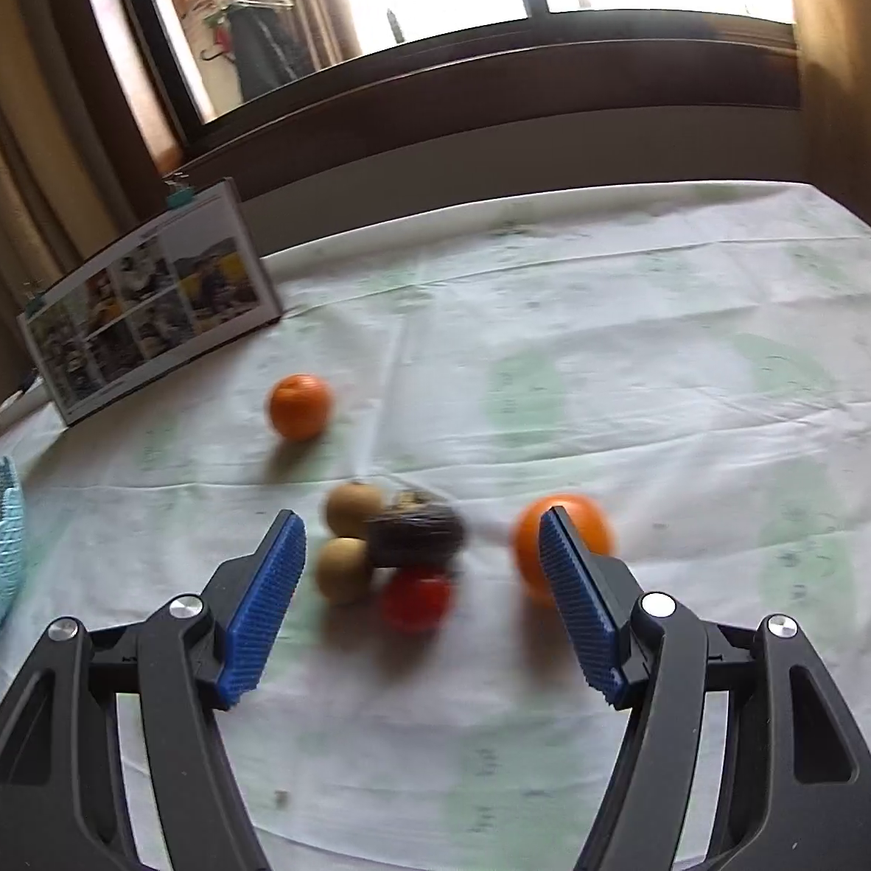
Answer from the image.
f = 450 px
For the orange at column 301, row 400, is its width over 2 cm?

Yes

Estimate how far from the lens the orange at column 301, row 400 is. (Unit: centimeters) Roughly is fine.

25

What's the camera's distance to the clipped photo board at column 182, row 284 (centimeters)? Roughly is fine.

37

